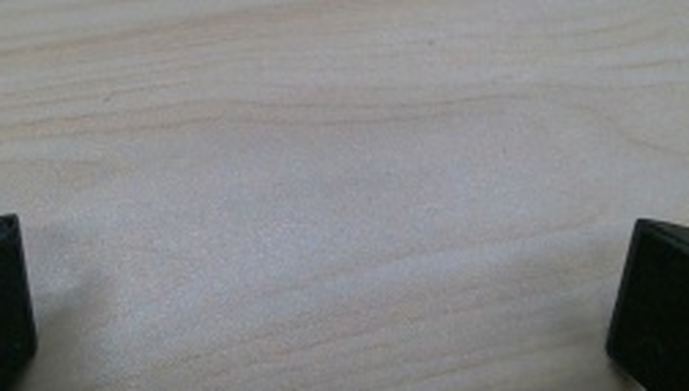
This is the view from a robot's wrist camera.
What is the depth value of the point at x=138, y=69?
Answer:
11.6 centimeters
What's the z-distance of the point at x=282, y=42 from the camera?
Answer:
12.2 centimeters
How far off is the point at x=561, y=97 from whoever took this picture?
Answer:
12.3 centimeters
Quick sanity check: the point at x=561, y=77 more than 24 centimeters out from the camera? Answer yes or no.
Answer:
No
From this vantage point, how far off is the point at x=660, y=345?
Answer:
8.1 centimeters
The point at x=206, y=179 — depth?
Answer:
10.7 centimeters
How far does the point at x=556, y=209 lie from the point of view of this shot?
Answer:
11.2 centimeters
